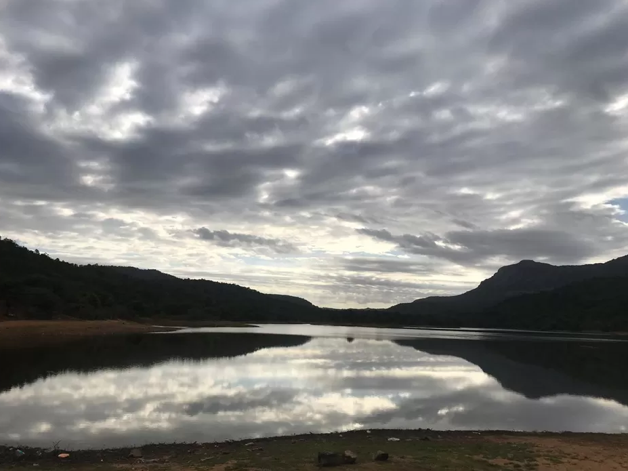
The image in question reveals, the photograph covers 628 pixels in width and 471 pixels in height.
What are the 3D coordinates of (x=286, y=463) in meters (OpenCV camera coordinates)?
(-0.67, 5.57, 10.83)

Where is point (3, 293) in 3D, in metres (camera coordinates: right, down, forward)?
(-49.56, 9.36, 71.25)

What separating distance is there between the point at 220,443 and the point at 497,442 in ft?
29.7

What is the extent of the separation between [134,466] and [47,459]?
9.03ft

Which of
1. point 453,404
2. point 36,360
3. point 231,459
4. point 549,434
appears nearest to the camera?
point 231,459

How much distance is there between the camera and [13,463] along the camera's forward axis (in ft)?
36.3

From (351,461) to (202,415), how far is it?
9.11 m

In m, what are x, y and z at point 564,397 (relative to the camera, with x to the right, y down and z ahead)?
(14.65, 9.49, 26.00)

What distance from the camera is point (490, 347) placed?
61904 mm

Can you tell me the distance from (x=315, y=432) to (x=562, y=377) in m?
26.5

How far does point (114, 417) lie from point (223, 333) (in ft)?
211

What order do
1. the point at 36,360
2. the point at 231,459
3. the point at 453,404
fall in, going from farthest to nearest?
the point at 36,360 > the point at 453,404 > the point at 231,459

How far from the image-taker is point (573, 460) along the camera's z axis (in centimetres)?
1207

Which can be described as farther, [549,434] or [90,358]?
[90,358]

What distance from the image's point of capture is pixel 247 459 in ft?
37.0

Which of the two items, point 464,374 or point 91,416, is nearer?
point 91,416

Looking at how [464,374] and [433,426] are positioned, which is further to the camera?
[464,374]

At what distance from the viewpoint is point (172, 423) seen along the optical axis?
53.5 feet

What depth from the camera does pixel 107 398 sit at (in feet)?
65.4

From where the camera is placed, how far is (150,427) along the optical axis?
15.7 m

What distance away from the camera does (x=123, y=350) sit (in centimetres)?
4060

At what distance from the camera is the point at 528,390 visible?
28062 millimetres

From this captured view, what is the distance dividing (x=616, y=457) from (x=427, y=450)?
17.8ft
